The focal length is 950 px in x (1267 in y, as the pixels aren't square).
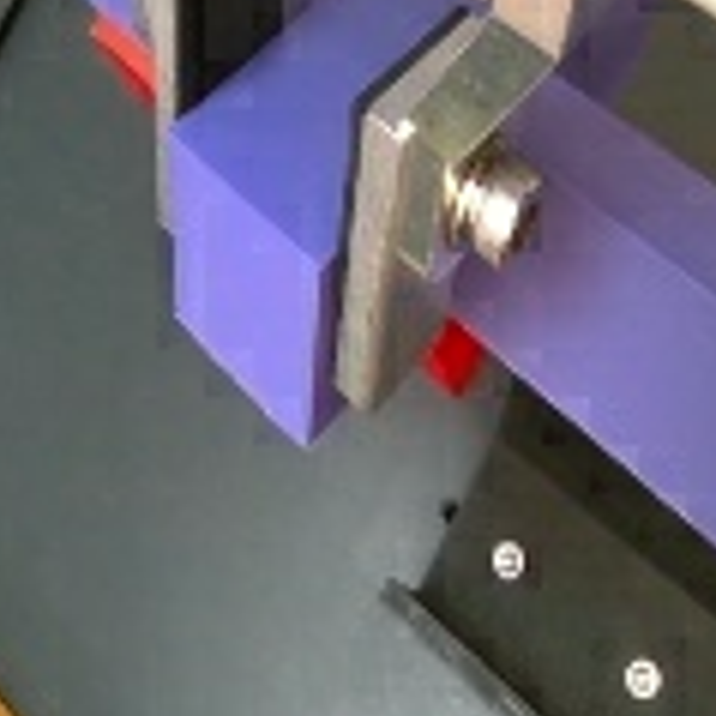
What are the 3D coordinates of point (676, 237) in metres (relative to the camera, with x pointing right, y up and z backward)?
(0.048, 0.013, -0.151)

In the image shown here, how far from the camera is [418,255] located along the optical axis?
130 millimetres

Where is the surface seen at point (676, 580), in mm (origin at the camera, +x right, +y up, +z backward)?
(103, -55, -319)

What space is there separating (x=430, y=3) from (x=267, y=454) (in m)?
0.218

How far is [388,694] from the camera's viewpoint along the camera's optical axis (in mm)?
340

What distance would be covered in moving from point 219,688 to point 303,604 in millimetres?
41

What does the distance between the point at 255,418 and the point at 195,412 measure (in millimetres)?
26

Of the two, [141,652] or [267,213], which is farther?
[141,652]

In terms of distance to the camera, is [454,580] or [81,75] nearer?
[454,580]

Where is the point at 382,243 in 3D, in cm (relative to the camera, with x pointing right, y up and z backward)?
(0.3, 1.1, -13.0)

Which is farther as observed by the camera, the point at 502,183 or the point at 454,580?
the point at 454,580

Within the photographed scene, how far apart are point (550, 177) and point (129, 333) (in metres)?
0.270

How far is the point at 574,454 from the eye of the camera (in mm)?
328

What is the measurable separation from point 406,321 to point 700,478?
49 mm

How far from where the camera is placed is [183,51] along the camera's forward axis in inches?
5.76

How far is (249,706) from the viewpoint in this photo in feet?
1.148

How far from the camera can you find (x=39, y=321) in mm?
405

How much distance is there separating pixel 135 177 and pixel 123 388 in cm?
7.1

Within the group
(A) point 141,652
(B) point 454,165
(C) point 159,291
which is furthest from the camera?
(C) point 159,291

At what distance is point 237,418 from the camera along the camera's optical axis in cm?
37.4

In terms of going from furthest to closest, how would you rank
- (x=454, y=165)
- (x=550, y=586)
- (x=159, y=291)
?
(x=159, y=291), (x=550, y=586), (x=454, y=165)

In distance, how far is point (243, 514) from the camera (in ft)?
1.200

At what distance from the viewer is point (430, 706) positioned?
1.101ft
